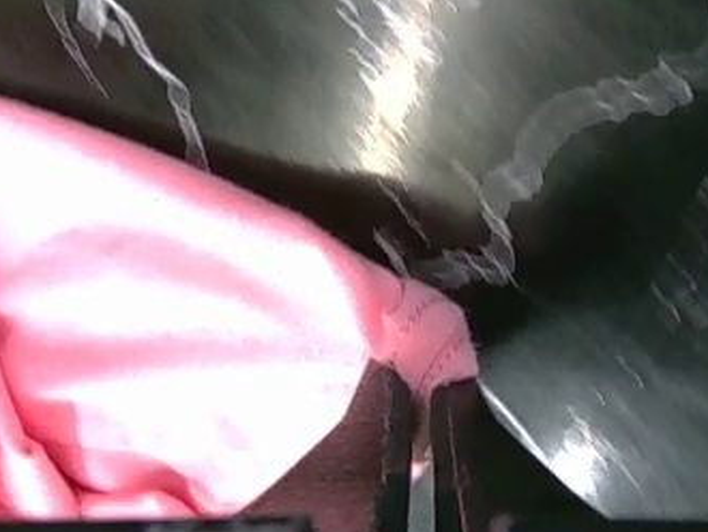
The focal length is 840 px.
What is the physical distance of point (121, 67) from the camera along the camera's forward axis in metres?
0.156

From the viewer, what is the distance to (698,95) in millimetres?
115

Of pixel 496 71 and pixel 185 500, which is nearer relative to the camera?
pixel 496 71

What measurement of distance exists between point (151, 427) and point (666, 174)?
114mm

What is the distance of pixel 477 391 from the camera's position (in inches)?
4.69

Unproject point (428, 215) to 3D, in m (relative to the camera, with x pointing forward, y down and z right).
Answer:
(0.143, -0.009, 0.013)

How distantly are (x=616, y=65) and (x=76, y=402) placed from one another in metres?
0.127

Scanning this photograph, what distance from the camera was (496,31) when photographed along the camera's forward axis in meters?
0.123

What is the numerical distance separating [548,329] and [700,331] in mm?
26

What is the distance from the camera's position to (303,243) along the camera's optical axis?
14.7cm

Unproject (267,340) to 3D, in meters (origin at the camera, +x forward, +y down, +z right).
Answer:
(0.158, 0.014, -0.016)

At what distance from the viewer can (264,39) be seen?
140mm

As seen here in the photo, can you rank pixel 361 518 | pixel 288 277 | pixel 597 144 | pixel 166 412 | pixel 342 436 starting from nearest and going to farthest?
pixel 361 518 → pixel 342 436 → pixel 597 144 → pixel 288 277 → pixel 166 412

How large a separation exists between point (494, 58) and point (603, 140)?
0.021 m

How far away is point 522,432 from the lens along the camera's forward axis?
0.158 m

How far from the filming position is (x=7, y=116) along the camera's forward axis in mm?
164

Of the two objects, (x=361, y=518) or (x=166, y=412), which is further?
(x=166, y=412)

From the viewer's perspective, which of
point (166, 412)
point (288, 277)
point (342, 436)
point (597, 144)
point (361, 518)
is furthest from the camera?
point (166, 412)

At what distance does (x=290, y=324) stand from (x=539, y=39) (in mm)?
67

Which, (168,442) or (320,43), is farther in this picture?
(168,442)

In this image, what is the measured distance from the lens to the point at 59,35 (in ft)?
0.518

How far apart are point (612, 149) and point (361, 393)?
52 millimetres

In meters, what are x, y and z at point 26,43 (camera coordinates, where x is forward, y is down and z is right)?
(0.162, -0.042, -0.061)
